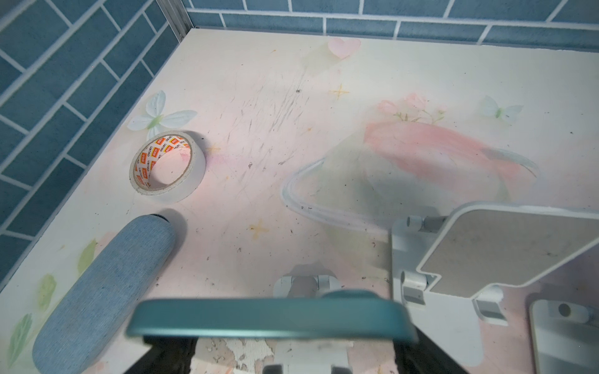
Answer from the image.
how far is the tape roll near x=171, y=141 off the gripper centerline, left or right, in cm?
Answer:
16.7 centimeters to the left
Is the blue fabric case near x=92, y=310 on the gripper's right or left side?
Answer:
Left
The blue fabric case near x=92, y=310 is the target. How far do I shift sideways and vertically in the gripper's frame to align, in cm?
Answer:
19.4 centimeters to the left; 9.1 centimeters down
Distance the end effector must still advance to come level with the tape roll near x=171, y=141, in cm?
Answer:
24.5 centimeters
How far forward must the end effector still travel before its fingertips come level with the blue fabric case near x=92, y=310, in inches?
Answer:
3.2 inches
